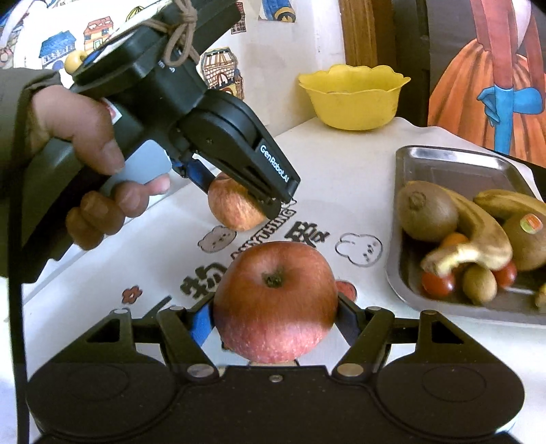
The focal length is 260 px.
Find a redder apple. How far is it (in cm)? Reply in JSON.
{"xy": [275, 301], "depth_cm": 10.3}
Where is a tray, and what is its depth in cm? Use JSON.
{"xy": [454, 167], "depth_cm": 29.5}
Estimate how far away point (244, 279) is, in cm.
11.1
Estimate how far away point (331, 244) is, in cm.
22.0
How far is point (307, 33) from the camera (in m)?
0.44
